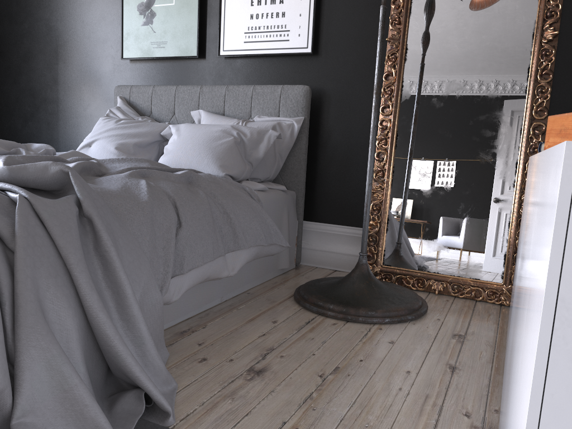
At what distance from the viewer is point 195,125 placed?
10.9 feet

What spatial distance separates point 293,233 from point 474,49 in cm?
164

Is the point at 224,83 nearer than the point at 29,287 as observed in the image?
No

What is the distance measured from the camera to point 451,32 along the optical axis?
3054 millimetres

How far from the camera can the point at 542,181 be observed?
71cm

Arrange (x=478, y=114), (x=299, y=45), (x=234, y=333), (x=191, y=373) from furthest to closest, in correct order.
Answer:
(x=299, y=45)
(x=478, y=114)
(x=234, y=333)
(x=191, y=373)

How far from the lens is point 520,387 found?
597mm

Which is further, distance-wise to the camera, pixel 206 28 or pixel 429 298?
pixel 206 28

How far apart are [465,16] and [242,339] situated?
2.34 m

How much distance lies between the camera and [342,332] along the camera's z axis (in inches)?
94.2

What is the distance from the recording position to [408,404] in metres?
1.74

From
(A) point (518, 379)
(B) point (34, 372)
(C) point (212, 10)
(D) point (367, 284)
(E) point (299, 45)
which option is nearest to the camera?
(A) point (518, 379)

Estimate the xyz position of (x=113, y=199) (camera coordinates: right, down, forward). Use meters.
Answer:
(-0.68, -0.10, 1.95)

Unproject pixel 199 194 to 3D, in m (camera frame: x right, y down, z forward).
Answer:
(-0.43, -0.15, 2.46)

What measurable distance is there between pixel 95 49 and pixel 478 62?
3.22 meters

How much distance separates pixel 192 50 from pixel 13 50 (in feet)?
7.07

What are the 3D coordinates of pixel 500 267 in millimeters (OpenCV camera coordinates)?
(1290, 261, 2976)

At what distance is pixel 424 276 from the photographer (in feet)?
10.3

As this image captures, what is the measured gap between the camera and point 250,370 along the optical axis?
6.34 feet

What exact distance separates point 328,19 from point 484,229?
5.84 ft

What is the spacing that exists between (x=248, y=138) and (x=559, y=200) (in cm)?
288

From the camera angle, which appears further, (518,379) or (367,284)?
(367,284)

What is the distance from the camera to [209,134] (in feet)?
10.4
